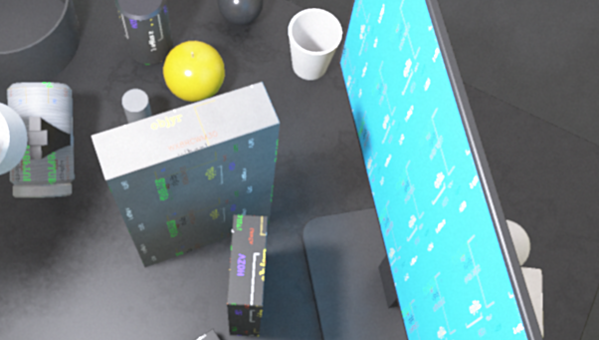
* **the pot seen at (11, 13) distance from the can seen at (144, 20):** 251 mm
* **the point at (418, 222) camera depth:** 744 mm
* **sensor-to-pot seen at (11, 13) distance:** 1107 mm
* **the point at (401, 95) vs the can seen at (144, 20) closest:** the point at (401, 95)
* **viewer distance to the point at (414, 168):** 729 mm
